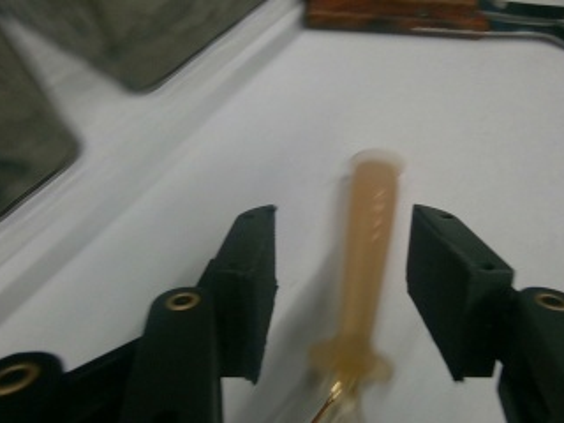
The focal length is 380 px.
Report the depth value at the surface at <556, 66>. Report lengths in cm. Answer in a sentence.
The distance from the camera to the surface at <556, 66> comes out to 19.5 centimeters.
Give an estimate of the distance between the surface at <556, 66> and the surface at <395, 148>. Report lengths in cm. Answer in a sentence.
The surface at <395, 148> lies at a distance from the surface at <556, 66> of about 11.4 centimeters.
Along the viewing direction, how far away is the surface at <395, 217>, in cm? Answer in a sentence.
From the viewpoint of this photo, the surface at <395, 217> is 15.1 centimeters away.
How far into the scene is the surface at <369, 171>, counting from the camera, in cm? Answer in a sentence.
In this image, the depth of the surface at <369, 171> is roughly 15.8 centimeters.
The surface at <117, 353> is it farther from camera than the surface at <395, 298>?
No
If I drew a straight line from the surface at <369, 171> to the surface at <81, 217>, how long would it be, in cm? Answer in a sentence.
The straight-line distance between the surface at <369, 171> and the surface at <81, 217> is 11.3 centimeters.
